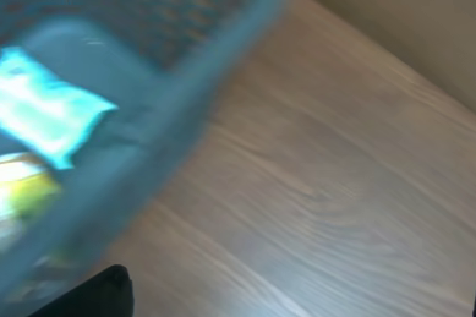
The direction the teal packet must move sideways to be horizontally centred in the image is right.
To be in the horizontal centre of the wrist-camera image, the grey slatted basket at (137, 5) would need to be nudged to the right.
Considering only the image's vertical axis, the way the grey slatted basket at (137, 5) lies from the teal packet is up.
